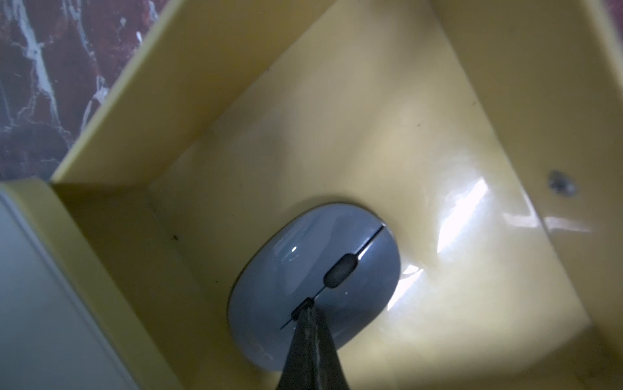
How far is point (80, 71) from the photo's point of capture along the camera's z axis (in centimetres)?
15.7

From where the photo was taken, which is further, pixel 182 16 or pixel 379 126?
pixel 379 126

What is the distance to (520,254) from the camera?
3.91 inches

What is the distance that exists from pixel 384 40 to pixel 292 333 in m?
0.14

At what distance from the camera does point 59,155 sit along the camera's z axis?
0.622 ft

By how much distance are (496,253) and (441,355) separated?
0.06 meters

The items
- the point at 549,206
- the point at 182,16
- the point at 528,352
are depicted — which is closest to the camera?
the point at 182,16

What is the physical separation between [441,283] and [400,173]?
59 mm

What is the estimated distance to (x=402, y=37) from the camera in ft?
0.30

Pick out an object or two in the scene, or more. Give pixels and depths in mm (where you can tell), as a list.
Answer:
- dark grey mouse (313, 269): 112 mm
- yellow drawer (168, 84)

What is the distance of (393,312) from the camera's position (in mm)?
127

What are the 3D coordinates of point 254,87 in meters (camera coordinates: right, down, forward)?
(-0.031, -0.054, 0.119)

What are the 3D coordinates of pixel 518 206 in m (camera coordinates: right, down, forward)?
(0.090, 0.005, 0.095)

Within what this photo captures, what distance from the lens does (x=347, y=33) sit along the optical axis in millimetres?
99

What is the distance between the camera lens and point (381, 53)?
9.7cm

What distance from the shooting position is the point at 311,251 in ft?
0.36

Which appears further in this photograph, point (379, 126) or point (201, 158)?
point (201, 158)
